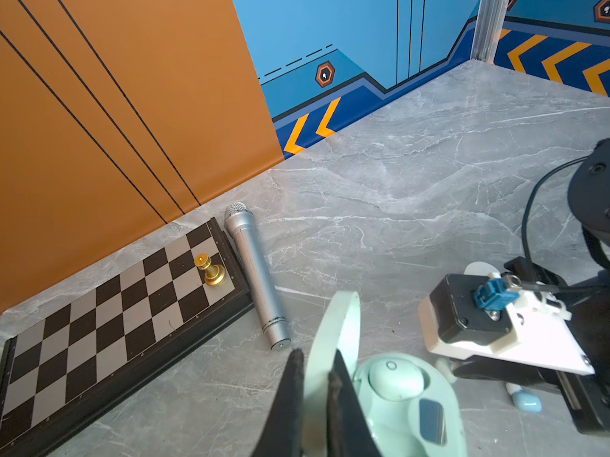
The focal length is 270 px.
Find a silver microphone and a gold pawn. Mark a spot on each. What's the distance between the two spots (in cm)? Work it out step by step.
Silver microphone: pixel (257, 275), depth ≈ 37.0 cm
Gold pawn: pixel (212, 273), depth ≈ 35.9 cm
Difference across the image ≈ 5.6 cm
Depth difference = 37.0 − 35.9 = 1.1 cm
Straight-line distance = √(difference across the image² + depth difference²) = √(5.6² + 1.1²) = 5.7 cm
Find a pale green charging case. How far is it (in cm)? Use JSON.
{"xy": [396, 425], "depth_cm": 9.5}
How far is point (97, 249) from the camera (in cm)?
51.0
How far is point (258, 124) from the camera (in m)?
0.537
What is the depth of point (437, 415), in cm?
9.8
